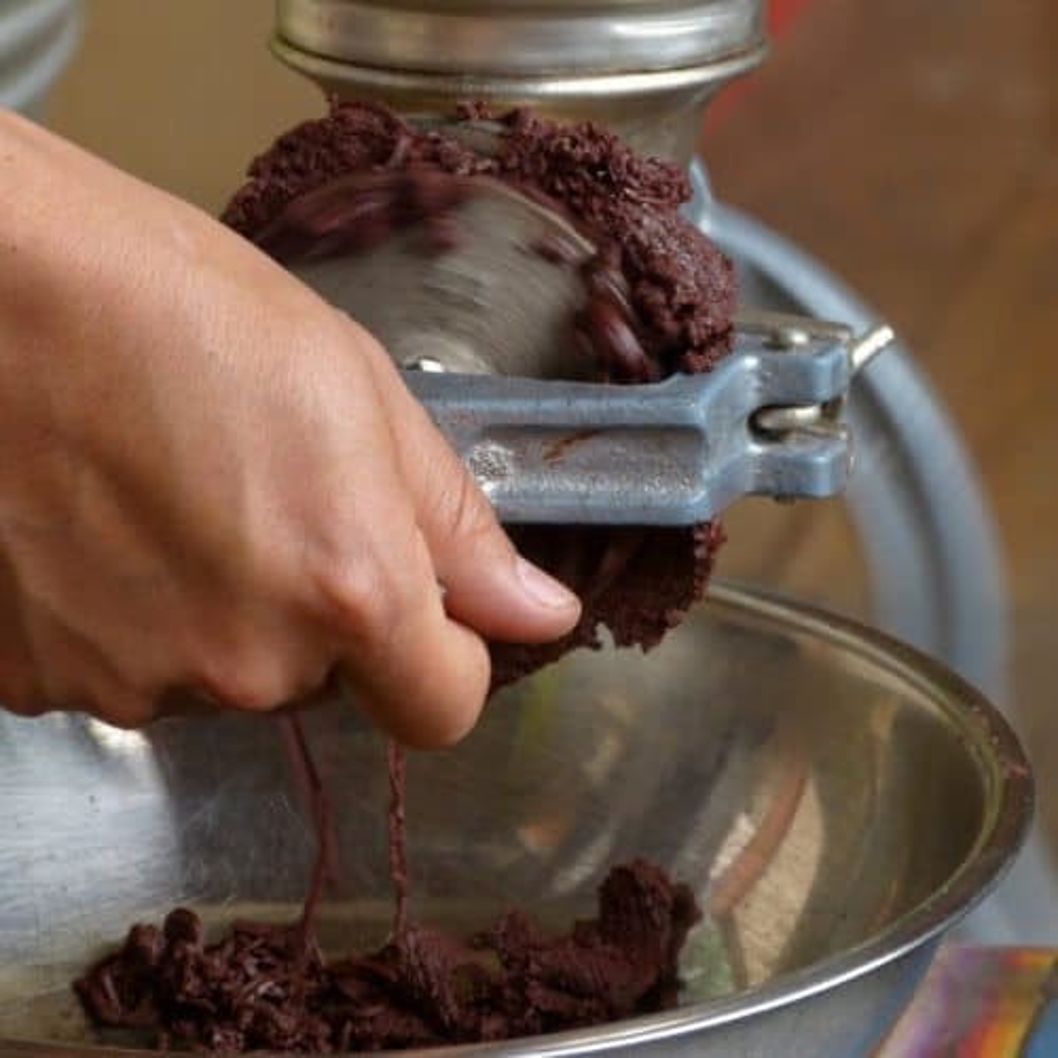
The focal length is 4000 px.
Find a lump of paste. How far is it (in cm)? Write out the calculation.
Location: (614, 322)
Endpoints: (381, 106), (712, 568)
Apparent size = √((712 - 381)² + (568 - 106)²) = 568 px
Real size ≈ 12.0 cm
Depth = focal length × real size / apparent size = 4000 × 12.0 / 568 = 84.5 cm
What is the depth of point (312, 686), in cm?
78.4
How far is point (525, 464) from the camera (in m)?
0.806
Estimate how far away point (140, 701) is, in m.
0.778
